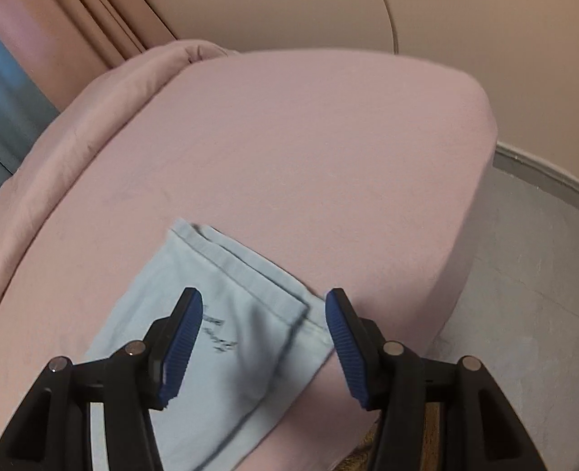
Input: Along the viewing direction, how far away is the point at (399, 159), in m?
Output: The point at (399, 159) sits about 0.191 metres away.
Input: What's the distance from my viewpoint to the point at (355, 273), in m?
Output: Roughly 0.160 metres from the viewpoint.
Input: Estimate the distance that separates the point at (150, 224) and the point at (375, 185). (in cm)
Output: About 22.1 centimetres.
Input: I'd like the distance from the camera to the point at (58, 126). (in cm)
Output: Around 64.7 centimetres.
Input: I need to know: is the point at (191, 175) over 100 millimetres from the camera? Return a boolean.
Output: True
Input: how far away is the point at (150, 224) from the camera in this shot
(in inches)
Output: I'd estimate 10.4 inches.
